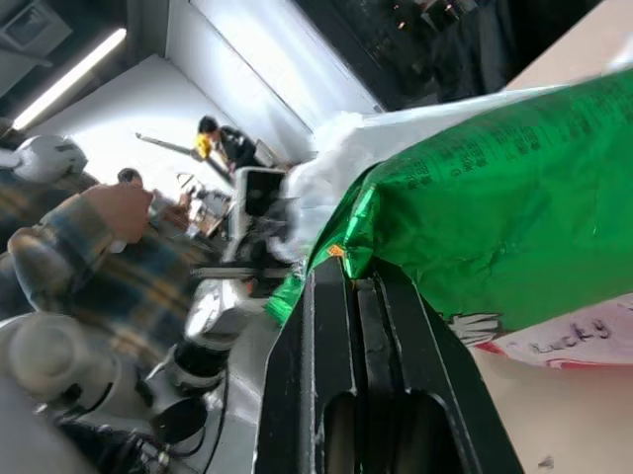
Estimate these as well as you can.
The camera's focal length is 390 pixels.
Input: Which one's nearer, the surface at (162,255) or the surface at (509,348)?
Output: surface at (509,348)
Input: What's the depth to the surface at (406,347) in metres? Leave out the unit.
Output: 0.062
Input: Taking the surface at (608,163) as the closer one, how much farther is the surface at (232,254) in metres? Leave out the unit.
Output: 0.198
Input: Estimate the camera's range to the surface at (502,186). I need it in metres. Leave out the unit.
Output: 0.092
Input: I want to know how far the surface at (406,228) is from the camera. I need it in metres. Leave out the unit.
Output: 0.093
